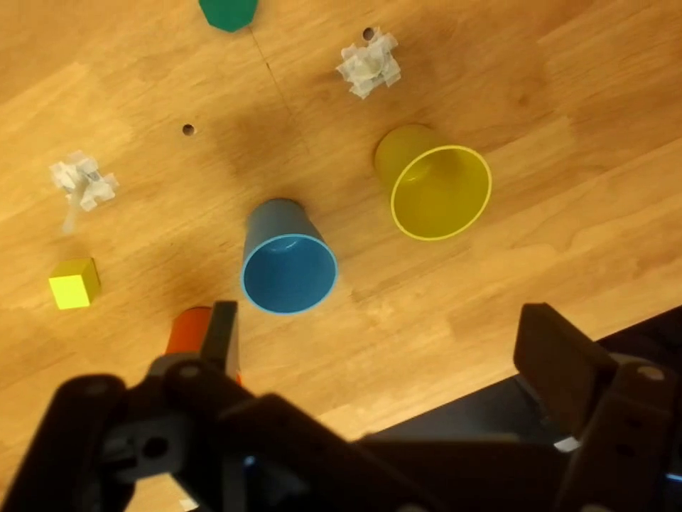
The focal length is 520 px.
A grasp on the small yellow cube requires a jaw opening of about 41 millimeters.
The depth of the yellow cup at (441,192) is 435 millimeters.
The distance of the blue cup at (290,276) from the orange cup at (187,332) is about 111 millimeters.
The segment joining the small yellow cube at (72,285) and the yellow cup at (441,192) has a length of 327 millimeters.
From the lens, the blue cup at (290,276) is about 459 millimeters away.
